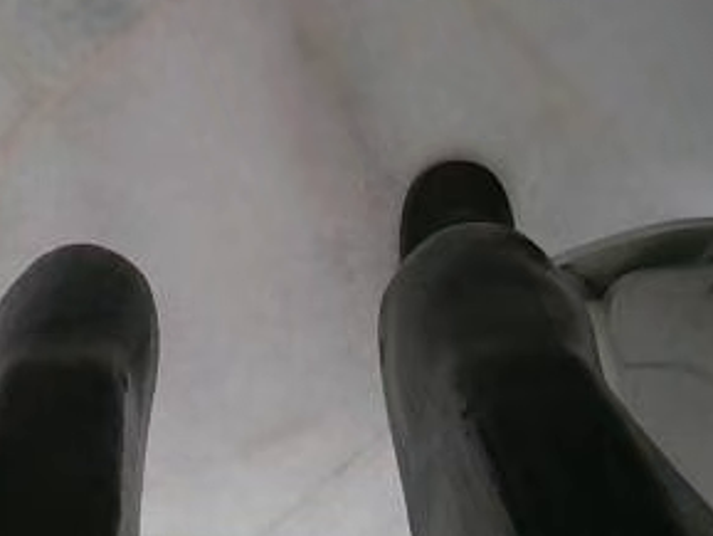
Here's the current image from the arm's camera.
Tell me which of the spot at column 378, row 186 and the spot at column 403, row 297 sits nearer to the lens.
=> Going with the spot at column 403, row 297.
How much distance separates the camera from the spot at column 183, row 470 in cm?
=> Roughly 63.2cm from the viewpoint.
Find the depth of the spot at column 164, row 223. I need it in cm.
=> I'd estimate 61.7cm.
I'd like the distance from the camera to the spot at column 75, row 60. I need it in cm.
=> Somewhere near 60.6cm.
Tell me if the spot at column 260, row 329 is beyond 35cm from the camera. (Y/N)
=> Y.
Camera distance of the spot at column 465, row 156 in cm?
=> About 62.1cm.
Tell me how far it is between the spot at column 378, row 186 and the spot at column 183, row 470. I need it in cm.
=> Close to 21.4cm.
